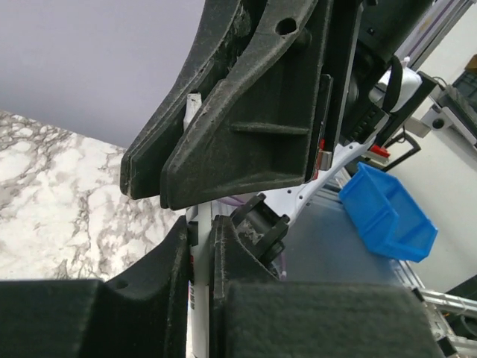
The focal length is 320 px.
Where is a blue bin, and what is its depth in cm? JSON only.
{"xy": [373, 193], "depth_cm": 80.4}
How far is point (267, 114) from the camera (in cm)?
13.6
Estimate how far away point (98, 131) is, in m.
0.695
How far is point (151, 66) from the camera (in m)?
0.620
